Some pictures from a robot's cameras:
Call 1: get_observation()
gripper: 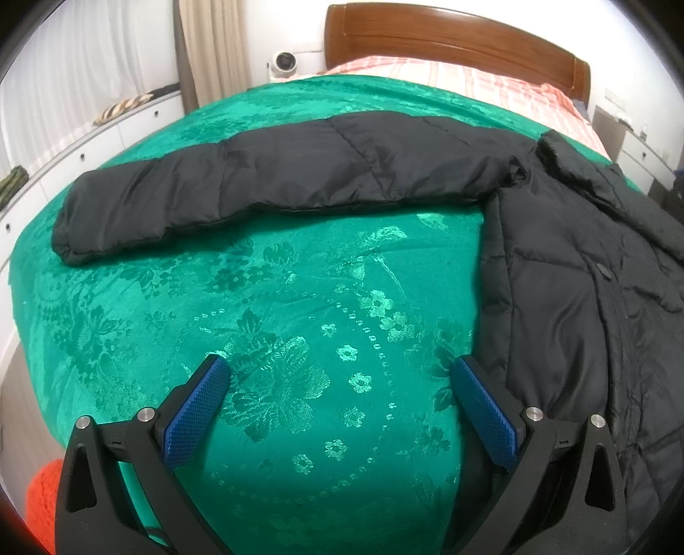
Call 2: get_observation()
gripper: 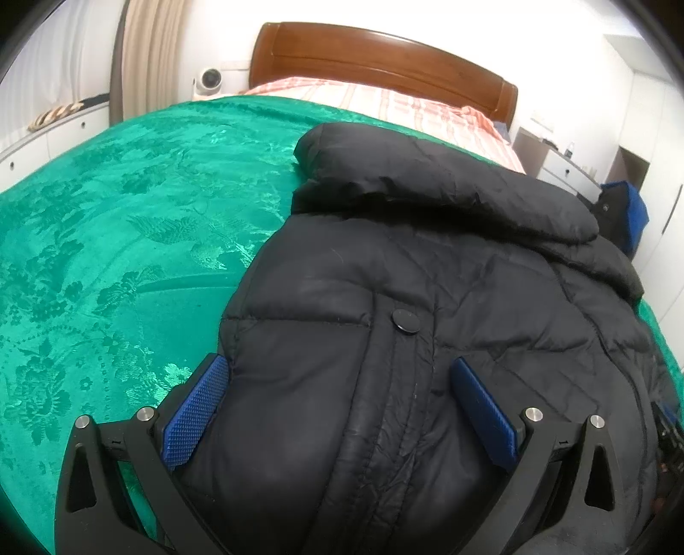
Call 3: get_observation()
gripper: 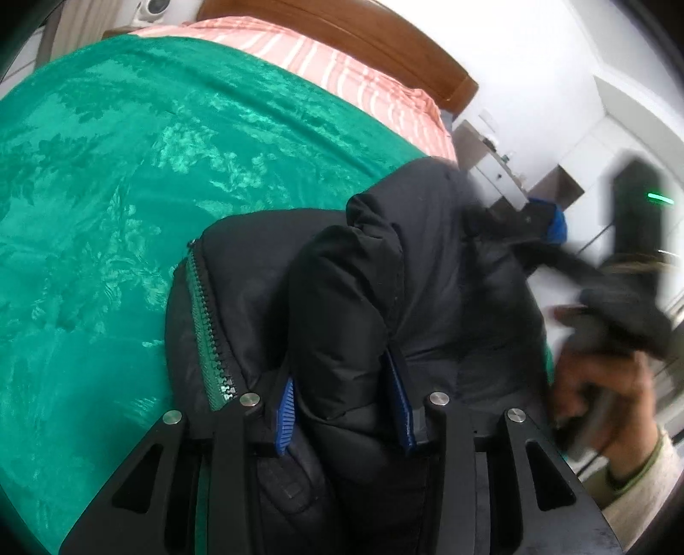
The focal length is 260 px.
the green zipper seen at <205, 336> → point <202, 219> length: 0.174 meters.
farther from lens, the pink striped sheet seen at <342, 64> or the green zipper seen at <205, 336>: The pink striped sheet.
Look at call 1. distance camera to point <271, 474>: 0.078 meters.
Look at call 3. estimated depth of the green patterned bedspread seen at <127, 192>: 0.193 meters.
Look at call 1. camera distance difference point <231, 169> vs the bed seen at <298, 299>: 0.043 meters.
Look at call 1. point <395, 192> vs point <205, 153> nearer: Point <395, 192>.
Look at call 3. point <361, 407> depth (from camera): 0.093 meters.
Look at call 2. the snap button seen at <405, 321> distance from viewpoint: 0.108 meters.
